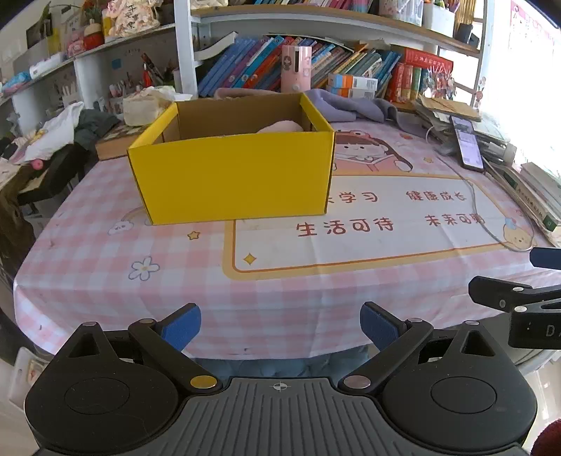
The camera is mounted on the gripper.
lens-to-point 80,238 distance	313 millimeters
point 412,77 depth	726 millimeters
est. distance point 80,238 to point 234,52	659 millimeters
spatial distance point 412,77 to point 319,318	921 millimeters
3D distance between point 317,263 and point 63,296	335 millimeters
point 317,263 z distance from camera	291 millimeters
